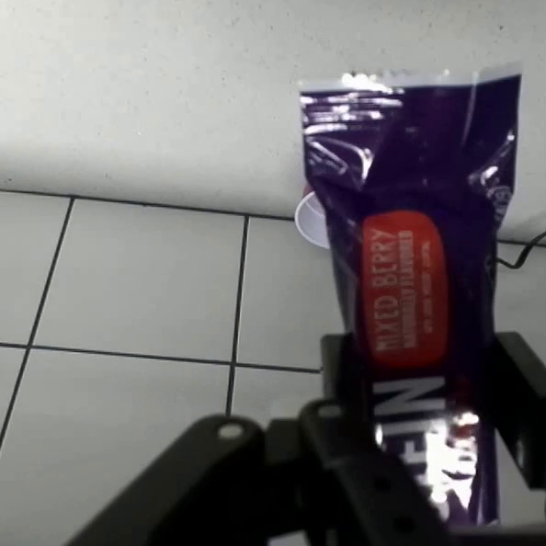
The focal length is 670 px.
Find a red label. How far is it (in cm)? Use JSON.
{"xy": [402, 278], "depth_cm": 14.8}
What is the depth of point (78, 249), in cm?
73.7
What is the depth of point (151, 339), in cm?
68.4
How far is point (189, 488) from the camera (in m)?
0.102
